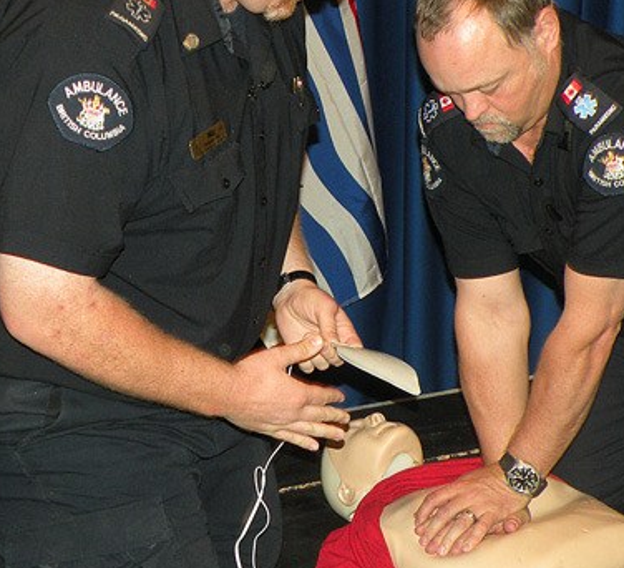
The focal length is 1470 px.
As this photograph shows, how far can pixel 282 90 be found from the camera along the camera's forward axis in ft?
6.75

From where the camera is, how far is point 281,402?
1880 mm

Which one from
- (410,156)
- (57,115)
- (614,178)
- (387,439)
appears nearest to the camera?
(57,115)

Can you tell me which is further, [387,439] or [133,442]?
[387,439]

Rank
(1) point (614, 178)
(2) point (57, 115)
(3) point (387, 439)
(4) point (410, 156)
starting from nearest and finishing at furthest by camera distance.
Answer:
1. (2) point (57, 115)
2. (1) point (614, 178)
3. (3) point (387, 439)
4. (4) point (410, 156)

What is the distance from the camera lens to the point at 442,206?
2307 mm

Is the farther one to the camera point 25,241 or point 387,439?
point 387,439

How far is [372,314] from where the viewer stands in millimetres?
3227

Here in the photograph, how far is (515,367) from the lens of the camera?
7.86 ft

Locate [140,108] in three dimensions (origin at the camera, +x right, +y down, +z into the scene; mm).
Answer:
(-210, -214, 1790)

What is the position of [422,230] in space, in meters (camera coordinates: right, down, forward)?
(0.24, -0.12, 3.13)

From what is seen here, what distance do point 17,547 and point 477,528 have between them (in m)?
0.65

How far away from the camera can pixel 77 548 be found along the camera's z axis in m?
1.97

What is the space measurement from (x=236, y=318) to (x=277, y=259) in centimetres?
13

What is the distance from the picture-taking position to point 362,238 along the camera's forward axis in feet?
9.90

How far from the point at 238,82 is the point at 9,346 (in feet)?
1.52

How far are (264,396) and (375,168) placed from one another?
1203 mm

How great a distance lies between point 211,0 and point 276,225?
14.1 inches

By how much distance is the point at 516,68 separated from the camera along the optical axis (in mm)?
2004

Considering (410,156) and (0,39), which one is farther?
(410,156)

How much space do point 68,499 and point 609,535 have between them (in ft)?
2.55

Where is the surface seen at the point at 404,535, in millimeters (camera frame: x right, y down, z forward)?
(135, 369, 2155)

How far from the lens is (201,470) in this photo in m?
2.23
